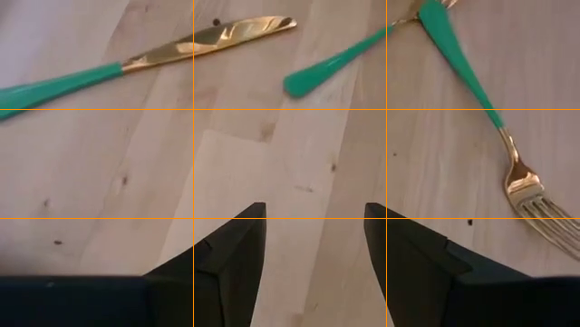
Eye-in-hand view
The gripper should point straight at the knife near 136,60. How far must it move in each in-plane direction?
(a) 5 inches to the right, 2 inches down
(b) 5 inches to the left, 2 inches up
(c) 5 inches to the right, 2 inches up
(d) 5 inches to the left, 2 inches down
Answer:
(b) 5 inches to the left, 2 inches up
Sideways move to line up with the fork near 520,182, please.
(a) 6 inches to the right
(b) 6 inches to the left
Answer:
(a) 6 inches to the right
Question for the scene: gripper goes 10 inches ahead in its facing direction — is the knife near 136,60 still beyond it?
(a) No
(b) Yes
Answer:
(a) No
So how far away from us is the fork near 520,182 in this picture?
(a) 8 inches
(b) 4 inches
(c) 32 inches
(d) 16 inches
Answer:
(a) 8 inches
